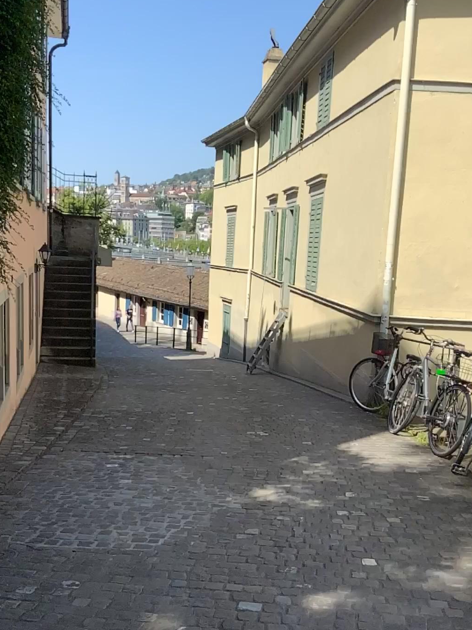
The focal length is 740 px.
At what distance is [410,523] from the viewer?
4.68 metres

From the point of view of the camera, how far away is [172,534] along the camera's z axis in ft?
14.3

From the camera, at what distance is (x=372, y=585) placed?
11.9ft

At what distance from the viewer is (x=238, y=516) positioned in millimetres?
4754

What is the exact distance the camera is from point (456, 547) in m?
4.21

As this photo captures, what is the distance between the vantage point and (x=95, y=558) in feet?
12.8
